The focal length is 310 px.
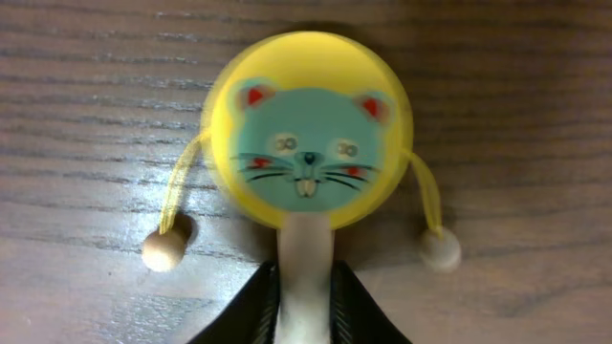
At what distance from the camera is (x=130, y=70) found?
80mm

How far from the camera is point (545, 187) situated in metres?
0.09

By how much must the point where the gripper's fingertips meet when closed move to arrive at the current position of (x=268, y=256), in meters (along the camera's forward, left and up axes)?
(0.003, 0.011, 0.008)

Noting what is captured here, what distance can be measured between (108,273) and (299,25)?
95 millimetres

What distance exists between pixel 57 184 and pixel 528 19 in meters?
0.14

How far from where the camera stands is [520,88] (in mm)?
83

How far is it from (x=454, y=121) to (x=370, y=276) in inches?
2.14

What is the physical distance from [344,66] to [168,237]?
0.227 feet

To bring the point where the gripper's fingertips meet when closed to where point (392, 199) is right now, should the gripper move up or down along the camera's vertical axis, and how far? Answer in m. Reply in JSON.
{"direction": "up", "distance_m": 0.026}

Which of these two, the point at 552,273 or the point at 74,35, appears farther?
the point at 552,273

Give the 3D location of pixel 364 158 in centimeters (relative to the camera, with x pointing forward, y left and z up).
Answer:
(8.1, -1.6, 0.3)

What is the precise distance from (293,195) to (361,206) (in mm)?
19

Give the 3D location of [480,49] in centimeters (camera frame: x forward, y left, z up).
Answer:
(8.0, -4.6, 3.2)

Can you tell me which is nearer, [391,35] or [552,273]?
[391,35]

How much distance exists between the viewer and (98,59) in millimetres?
79

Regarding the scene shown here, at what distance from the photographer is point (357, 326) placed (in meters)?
0.06

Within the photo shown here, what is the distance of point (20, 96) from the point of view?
8.1 centimetres

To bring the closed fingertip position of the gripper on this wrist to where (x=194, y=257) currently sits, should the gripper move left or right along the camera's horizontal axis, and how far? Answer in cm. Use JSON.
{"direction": "left", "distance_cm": 3.4}

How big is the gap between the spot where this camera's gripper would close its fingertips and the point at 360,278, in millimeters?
20

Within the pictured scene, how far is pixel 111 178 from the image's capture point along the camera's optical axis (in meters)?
0.09

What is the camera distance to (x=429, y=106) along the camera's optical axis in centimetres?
8.4

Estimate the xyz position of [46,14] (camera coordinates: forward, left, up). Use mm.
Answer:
(75, 63, 38)

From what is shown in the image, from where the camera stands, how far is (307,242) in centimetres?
8.4

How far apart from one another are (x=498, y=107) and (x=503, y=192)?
2.6 centimetres
